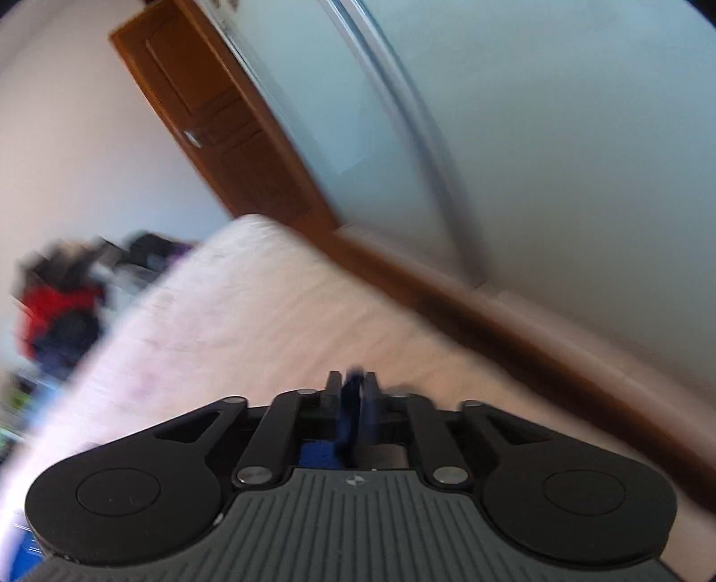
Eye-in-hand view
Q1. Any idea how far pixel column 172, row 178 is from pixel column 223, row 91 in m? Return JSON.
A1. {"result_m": 0.70}

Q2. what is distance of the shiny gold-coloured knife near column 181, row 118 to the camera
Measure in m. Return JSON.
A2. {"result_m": null}

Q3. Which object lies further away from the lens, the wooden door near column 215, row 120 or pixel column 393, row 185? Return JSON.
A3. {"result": "wooden door near column 215, row 120"}

